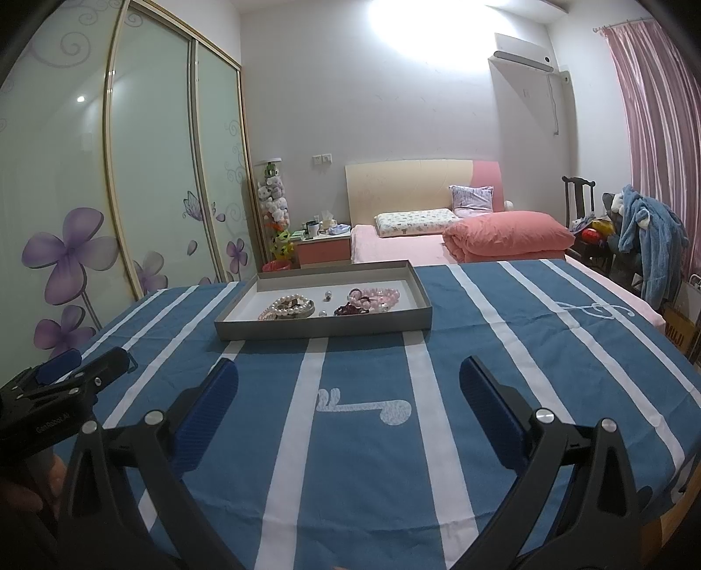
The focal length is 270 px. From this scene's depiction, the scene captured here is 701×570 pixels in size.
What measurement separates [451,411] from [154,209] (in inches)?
58.28

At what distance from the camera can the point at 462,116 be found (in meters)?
2.023

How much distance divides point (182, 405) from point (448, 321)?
0.371 m

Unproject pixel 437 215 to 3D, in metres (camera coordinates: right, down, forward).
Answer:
(0.720, -0.579, 2.080)

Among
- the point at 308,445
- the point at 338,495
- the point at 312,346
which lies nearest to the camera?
the point at 338,495

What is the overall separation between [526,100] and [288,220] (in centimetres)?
282.1

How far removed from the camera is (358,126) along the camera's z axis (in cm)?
212.1

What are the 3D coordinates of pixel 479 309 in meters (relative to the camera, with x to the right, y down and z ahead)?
(0.210, 0.038, 0.397)

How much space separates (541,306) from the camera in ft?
1.218

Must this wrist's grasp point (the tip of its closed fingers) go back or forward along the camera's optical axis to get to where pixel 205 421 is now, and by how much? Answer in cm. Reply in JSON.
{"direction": "back", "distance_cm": 5.4}

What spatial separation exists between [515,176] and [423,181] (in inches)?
41.06

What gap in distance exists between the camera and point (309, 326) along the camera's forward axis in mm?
370

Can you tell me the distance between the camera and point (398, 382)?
0.281m

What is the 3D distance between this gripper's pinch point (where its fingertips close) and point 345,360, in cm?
20.7

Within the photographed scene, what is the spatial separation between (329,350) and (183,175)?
1575 mm

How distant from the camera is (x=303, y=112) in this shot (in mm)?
2068

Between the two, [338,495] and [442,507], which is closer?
[442,507]

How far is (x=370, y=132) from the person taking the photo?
2.139 meters

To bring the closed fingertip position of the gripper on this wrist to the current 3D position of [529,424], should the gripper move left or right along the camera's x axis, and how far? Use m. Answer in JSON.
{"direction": "right", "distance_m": 0.053}

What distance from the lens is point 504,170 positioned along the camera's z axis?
7.184 feet

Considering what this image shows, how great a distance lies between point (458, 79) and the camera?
1.865m

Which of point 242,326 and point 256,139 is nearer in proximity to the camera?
point 242,326

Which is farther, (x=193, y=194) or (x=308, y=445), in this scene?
(x=193, y=194)

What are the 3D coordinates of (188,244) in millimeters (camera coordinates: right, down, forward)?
(-962, -249, 1392)

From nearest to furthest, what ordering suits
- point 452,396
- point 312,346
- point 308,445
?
point 308,445 < point 452,396 < point 312,346

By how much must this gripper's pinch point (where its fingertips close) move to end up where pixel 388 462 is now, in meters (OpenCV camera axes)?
(0.032, 0.112, 0.062)

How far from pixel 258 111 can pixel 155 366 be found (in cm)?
253.2
